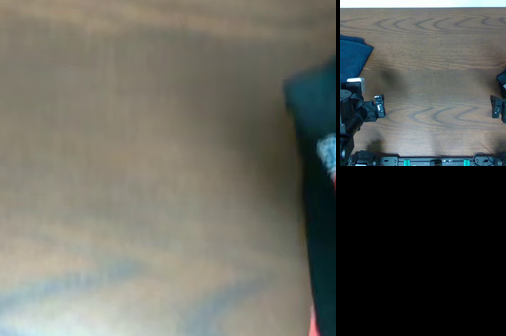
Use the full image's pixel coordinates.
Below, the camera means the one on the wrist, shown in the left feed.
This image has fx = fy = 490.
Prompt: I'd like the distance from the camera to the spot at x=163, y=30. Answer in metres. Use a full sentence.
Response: The camera is separated from the spot at x=163, y=30 by 0.379 m.

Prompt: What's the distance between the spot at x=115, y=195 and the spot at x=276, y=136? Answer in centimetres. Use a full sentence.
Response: The real-world distance between the spot at x=115, y=195 and the spot at x=276, y=136 is approximately 12.4 cm.

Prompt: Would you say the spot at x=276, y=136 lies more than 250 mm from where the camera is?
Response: Yes.

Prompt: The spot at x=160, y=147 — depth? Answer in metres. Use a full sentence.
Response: The spot at x=160, y=147 appears at a camera distance of 0.354 m.

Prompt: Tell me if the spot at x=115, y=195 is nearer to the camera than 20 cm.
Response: No.

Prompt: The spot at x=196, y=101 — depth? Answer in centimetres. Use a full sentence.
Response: The spot at x=196, y=101 lies at roughly 36.3 cm from the camera.

